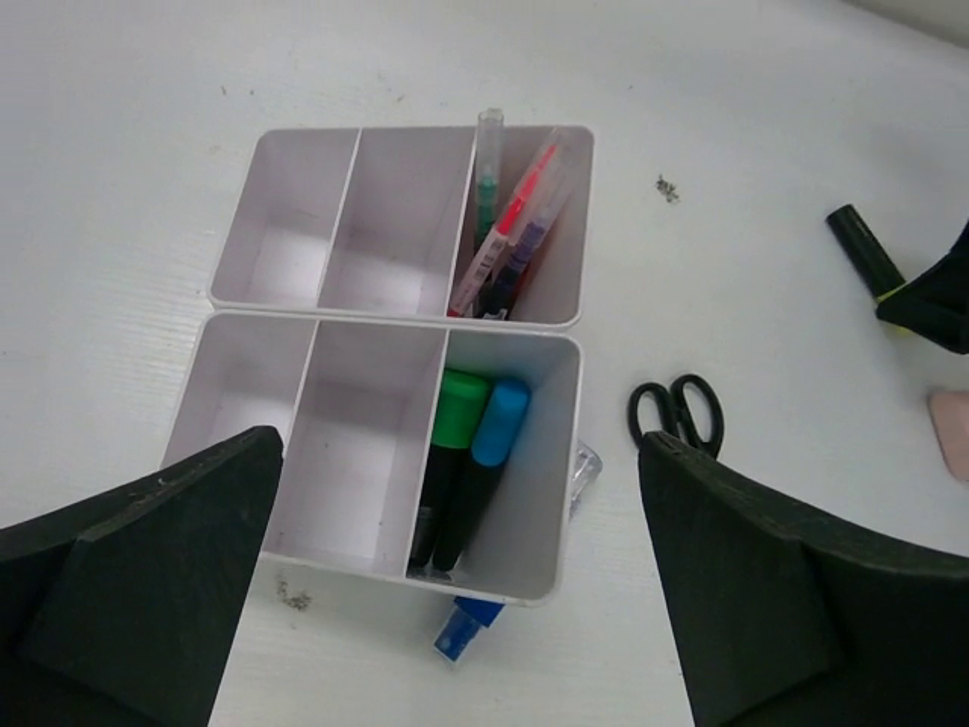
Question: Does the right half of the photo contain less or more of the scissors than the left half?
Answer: more

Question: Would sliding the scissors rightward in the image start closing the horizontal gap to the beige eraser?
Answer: yes

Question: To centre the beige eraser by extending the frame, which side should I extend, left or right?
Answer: right

